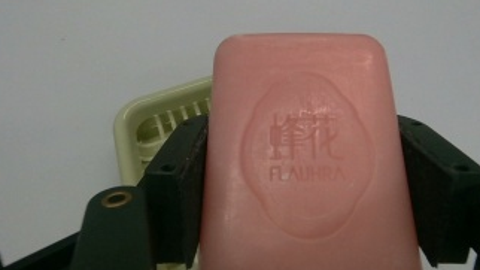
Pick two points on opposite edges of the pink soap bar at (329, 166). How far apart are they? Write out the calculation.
Actual size ≈ 4.5 cm
Endpoints: (207, 166), (403, 166)
Apparent size = 403 − 207 = 196 px
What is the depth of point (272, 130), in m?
0.07
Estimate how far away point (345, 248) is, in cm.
6.5
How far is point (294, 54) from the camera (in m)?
0.08
